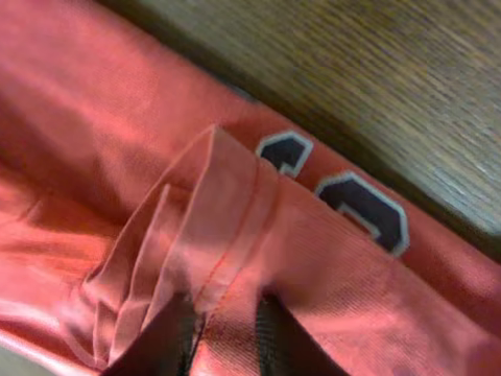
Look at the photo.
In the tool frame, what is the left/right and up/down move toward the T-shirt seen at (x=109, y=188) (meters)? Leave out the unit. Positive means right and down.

[-0.034, -0.028]

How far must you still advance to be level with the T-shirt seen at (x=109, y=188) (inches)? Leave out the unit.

0.8

